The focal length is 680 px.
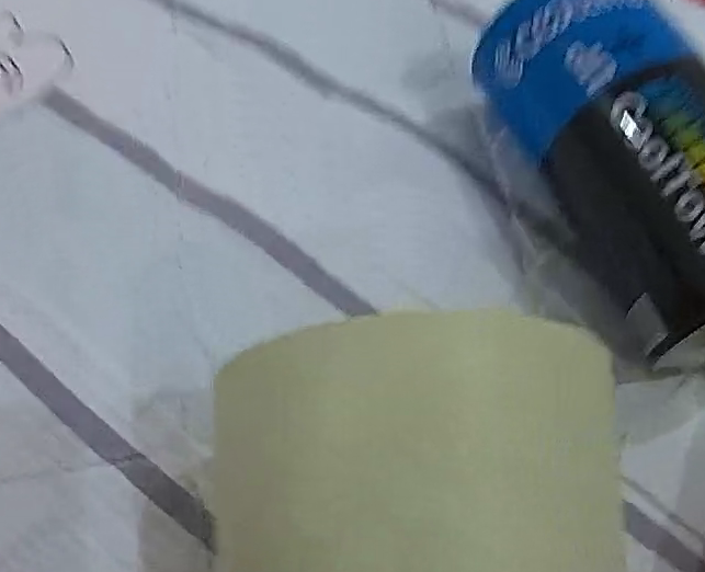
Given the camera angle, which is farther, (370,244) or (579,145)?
(370,244)

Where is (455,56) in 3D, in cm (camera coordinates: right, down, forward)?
(3.6, -8.4, 23.3)

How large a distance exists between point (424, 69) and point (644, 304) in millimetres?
114

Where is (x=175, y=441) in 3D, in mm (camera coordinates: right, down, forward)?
(-43, 37, 157)

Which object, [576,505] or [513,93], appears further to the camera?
[513,93]

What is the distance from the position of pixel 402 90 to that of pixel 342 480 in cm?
15.9

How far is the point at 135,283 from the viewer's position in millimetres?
176

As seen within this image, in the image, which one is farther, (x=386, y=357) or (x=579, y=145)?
(x=579, y=145)

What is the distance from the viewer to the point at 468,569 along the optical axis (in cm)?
8.9

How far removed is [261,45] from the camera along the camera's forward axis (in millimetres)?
225

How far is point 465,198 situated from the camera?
20.1 centimetres

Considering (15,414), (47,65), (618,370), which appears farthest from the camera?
(47,65)

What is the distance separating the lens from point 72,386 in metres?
0.16

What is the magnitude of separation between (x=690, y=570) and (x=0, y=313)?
20.0cm

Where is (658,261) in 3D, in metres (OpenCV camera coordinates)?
(0.074, -0.008, 0.154)

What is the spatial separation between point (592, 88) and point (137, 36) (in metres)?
0.15

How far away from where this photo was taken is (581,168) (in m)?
0.17

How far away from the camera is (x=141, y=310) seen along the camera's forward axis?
173mm

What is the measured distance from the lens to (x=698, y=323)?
0.15m

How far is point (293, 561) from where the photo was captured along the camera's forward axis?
0.09 meters

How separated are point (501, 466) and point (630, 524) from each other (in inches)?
3.57

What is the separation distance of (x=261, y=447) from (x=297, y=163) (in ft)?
0.38

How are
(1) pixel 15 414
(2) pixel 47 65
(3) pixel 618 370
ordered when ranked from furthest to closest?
(2) pixel 47 65
(3) pixel 618 370
(1) pixel 15 414
